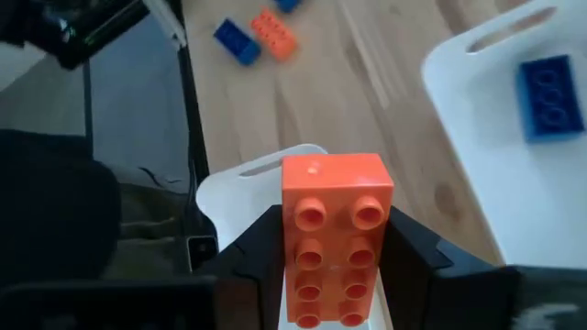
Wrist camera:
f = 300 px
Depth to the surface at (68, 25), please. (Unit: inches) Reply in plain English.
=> The distance between the lens and the surface at (68, 25) is 20.7 in.
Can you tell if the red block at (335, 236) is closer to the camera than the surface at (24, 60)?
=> Yes
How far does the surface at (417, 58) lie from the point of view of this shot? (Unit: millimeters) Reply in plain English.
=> The surface at (417, 58) is at a depth of 301 mm.
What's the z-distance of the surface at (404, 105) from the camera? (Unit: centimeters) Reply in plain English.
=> From the lens, the surface at (404, 105) is about 29.8 cm away.
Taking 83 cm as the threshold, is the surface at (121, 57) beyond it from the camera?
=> Yes
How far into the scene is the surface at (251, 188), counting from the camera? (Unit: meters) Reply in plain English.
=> The camera sees the surface at (251, 188) at a depth of 0.322 m.
